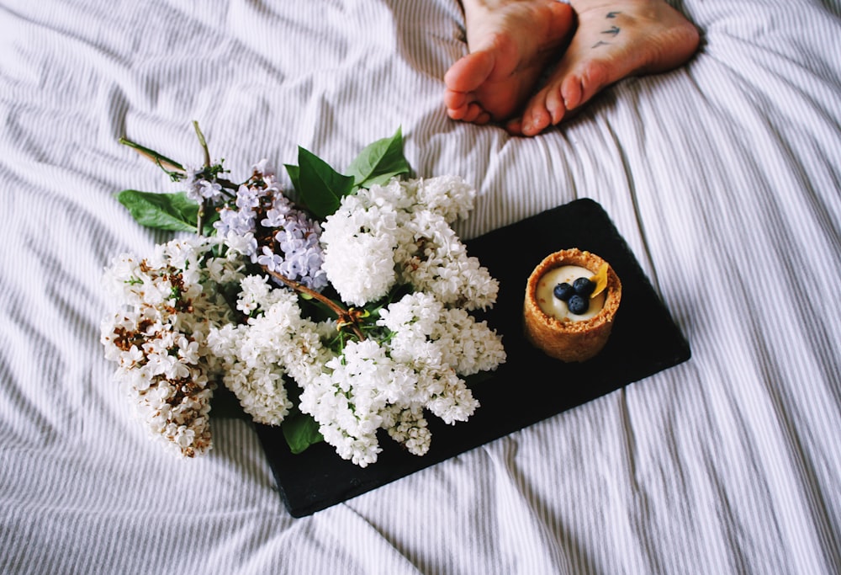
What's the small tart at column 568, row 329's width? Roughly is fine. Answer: Around 6cm, I'd say.
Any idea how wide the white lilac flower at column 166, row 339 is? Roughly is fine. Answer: It's about 8cm across.
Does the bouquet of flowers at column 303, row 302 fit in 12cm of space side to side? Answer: no
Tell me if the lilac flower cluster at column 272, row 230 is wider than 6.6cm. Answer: no
